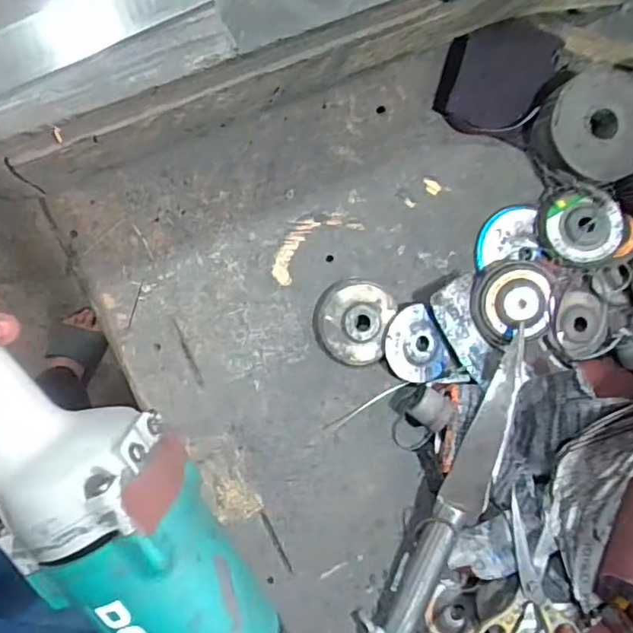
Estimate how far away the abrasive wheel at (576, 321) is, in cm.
57.3
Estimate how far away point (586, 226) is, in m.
0.552
